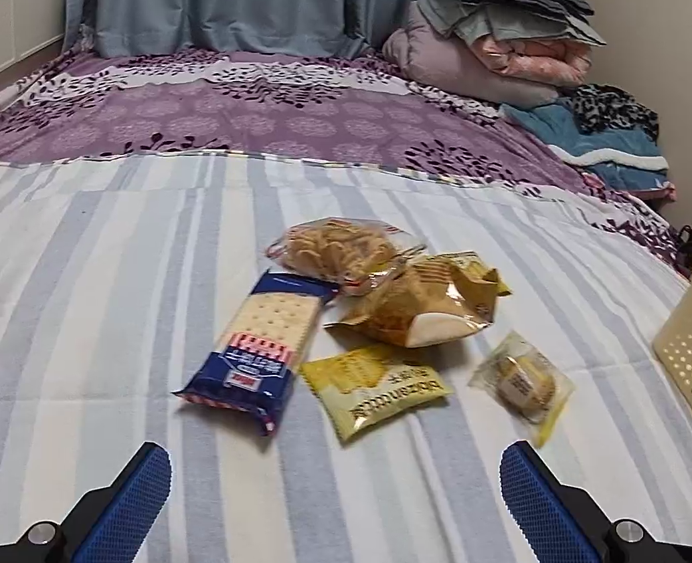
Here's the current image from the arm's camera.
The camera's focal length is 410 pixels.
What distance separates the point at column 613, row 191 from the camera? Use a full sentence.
From the lens, the point at column 613, row 191 is about 989mm away.

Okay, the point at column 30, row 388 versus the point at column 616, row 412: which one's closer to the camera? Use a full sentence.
Between the point at column 30, row 388 and the point at column 616, row 412, the one more in the foreground is the point at column 30, row 388.

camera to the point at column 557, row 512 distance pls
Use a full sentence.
In this image, the depth of the point at column 557, row 512 is roughly 71mm.

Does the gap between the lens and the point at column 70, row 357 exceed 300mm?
No.

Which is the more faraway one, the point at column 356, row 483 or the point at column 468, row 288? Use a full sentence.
Between the point at column 468, row 288 and the point at column 356, row 483, the one that lies farther from the camera is the point at column 468, row 288.

